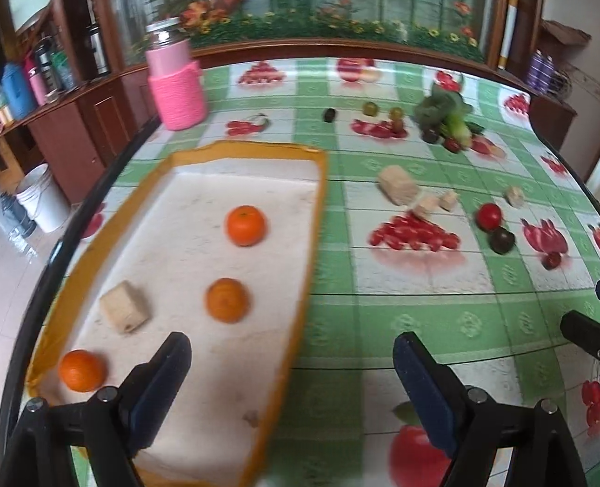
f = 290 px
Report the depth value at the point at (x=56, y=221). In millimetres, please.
It's about 1305 mm away.
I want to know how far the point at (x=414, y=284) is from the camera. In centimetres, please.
Close to 22.1 cm.
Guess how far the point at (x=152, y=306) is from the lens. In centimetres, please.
The depth is 20.8 cm.
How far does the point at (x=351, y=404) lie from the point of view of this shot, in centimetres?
I'd estimate 16.1 cm.
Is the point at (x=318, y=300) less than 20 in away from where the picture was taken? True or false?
True
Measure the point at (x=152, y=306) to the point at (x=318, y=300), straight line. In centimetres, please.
Looks like 13.5 cm.
